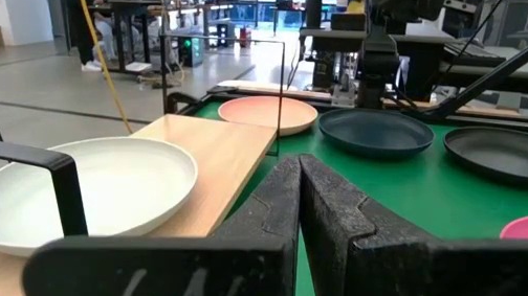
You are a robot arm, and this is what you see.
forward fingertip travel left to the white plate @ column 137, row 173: 251 mm.
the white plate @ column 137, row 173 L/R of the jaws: Left.
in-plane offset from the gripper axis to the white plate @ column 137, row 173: Left: 163 mm / down: 143 mm.
